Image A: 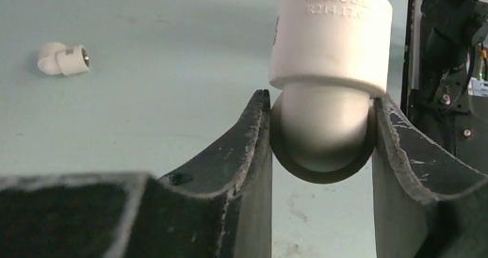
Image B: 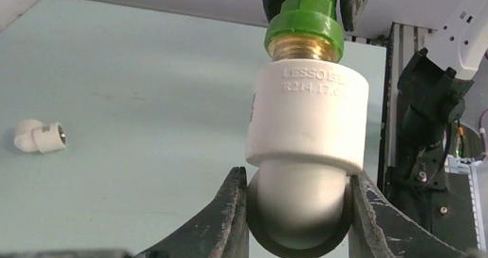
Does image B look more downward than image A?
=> No.
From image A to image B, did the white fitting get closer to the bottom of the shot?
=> Yes.
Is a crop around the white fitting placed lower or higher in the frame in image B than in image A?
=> Lower.
